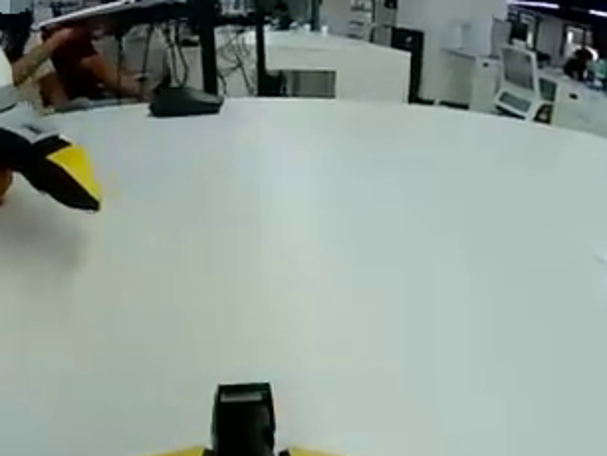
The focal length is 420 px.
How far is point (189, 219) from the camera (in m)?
0.288
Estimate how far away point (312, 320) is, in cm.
20.3
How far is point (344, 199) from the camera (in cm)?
32.2
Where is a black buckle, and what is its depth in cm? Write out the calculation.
Position in the image: (244, 415)
Edge pixels: (213, 430), (274, 430)
Apparent size = 274 − 213 = 61 px
Actual size ≈ 2.0 cm
Depth = focal length × actual size ÷ apparent size = 420 × 2.0 ÷ 61 = 13.8 cm
